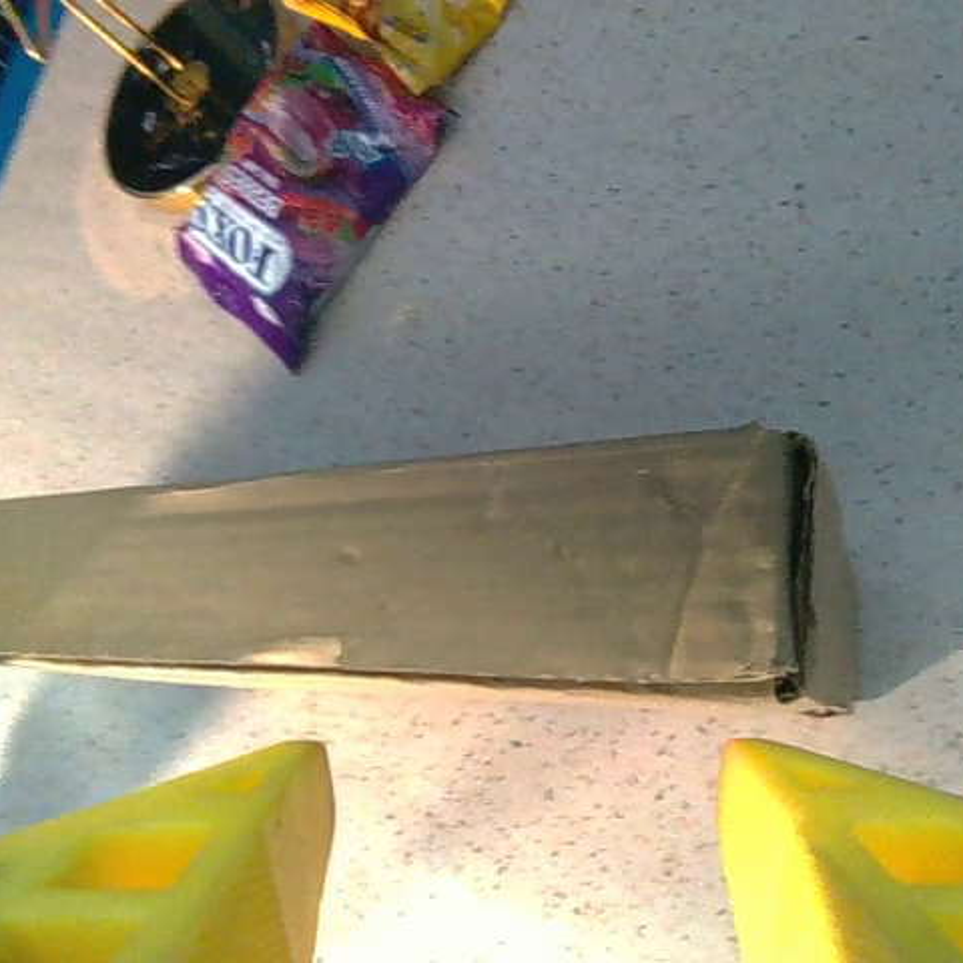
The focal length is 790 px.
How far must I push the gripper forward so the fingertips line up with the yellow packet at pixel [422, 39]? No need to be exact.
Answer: 41 centimeters
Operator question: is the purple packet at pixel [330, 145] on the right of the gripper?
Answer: no
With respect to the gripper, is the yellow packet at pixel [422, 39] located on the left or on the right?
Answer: left
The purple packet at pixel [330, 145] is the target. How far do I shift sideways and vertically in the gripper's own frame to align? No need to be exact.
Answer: left by 10 centimeters / up by 5 centimeters
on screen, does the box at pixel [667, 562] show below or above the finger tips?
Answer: above
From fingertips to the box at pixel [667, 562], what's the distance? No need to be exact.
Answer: 7 centimeters
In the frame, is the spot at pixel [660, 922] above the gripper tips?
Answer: no
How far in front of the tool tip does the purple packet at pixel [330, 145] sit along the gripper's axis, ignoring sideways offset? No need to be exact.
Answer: 38 centimeters
